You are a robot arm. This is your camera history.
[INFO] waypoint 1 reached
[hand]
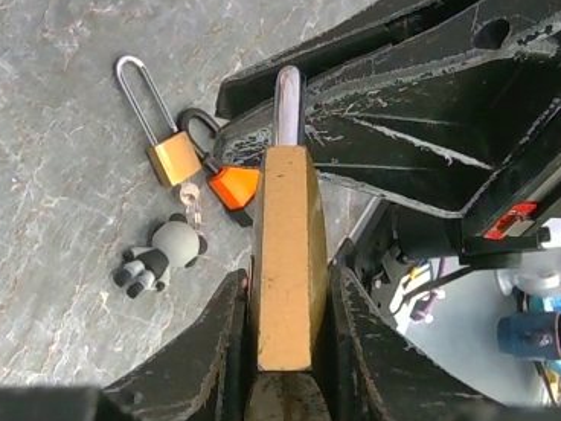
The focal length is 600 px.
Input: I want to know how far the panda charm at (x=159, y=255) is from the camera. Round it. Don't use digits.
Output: Thirty-four centimetres.
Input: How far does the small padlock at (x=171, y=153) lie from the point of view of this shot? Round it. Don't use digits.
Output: Thirty-six centimetres.
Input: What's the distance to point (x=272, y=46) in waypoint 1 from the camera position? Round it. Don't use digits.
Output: Forty-eight centimetres.
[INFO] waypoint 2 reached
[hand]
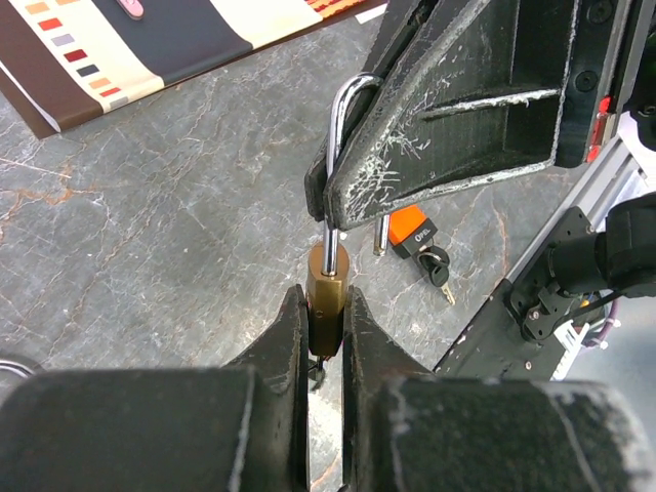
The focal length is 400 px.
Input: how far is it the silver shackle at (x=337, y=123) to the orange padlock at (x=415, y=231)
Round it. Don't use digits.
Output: Twenty-eight centimetres.
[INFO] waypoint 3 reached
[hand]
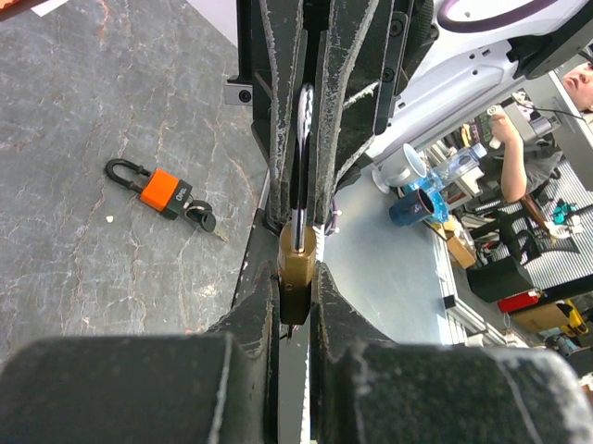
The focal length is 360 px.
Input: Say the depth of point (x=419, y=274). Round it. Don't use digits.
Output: Seventy-seven centimetres.
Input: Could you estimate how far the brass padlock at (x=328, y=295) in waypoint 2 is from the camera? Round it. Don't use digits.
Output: Twelve centimetres.
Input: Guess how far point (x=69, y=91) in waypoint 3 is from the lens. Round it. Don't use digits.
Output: Thirty-seven centimetres.
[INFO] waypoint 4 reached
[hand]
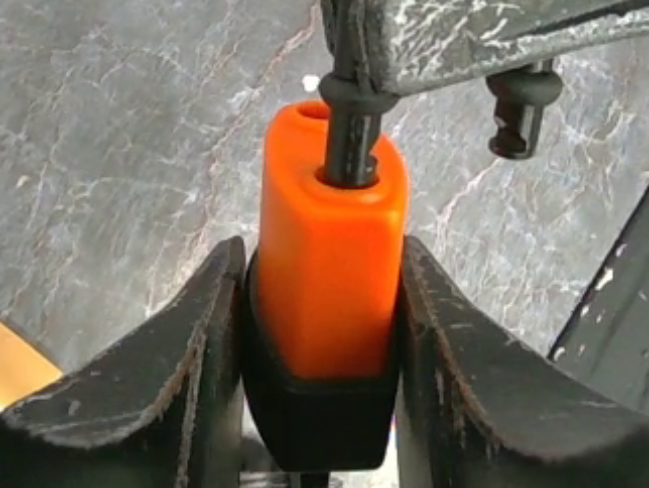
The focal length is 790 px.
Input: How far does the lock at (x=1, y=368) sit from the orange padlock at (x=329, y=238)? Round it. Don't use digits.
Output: Seventeen centimetres.
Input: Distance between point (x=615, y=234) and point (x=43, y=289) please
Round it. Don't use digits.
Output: Twenty-five centimetres.
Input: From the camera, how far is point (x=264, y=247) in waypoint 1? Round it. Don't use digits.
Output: Eleven centimetres.
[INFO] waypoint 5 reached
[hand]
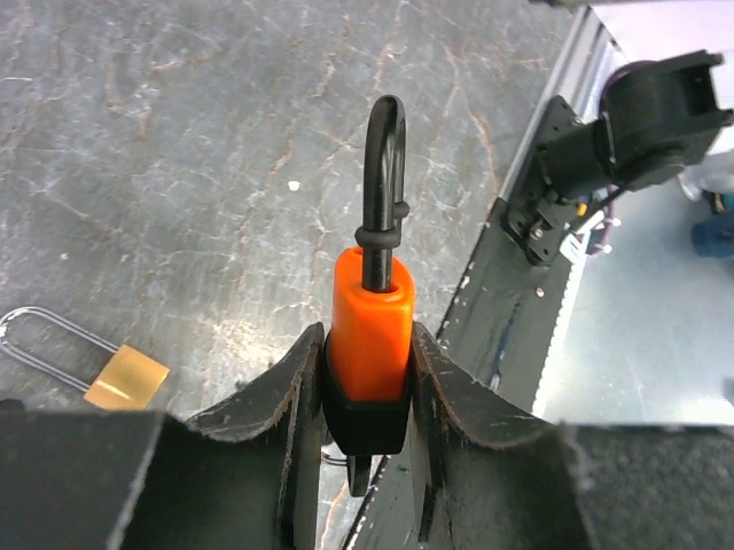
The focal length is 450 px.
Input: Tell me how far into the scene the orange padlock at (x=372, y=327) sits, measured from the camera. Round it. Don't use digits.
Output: Ten centimetres.
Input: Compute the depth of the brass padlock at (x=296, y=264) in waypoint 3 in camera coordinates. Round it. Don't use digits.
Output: Eleven centimetres.
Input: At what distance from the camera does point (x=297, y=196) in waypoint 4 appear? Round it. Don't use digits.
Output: Ten centimetres.
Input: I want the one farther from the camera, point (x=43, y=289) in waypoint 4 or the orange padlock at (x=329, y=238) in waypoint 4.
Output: Point (x=43, y=289) in waypoint 4.
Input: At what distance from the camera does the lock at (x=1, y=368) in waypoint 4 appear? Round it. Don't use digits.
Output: Twenty-four centimetres.
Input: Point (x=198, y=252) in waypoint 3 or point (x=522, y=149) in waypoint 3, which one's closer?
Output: Point (x=198, y=252) in waypoint 3.
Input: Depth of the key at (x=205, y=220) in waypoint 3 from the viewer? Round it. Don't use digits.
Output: Forty centimetres.
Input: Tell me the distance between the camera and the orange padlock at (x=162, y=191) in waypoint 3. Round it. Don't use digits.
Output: Thirty-seven centimetres.
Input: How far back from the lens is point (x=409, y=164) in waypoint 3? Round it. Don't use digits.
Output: Seventy-five centimetres.
